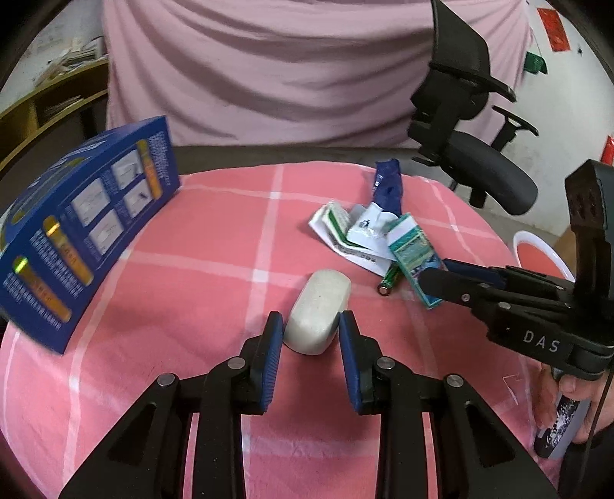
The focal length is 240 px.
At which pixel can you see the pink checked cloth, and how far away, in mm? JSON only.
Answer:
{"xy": [184, 291], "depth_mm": 129}

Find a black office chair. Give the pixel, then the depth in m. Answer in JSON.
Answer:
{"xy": [479, 153], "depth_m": 0.476}

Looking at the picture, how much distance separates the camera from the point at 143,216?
151 millimetres

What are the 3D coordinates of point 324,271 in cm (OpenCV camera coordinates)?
(0.9, 0.7, 13.9)

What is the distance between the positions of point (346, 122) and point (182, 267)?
918 mm

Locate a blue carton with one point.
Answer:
(88, 226)

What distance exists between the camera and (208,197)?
0.20m

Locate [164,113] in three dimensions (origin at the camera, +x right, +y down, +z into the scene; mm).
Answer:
(-569, -575, 665)

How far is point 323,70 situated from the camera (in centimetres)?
66.5

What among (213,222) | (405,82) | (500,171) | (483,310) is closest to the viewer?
(483,310)

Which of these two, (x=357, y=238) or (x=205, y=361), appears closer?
(x=205, y=361)

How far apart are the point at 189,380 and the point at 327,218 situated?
13.9 centimetres

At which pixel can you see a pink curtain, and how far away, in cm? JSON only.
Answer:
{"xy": [268, 76], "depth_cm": 66.5}

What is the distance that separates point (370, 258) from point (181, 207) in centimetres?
16.5

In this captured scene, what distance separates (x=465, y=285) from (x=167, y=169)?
240mm

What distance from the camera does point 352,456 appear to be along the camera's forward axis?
0.08 metres

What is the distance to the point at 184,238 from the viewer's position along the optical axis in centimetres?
15.8

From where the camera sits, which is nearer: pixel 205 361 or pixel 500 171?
pixel 205 361

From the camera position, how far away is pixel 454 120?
0.41m

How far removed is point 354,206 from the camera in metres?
0.22

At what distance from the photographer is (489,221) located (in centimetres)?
122.6
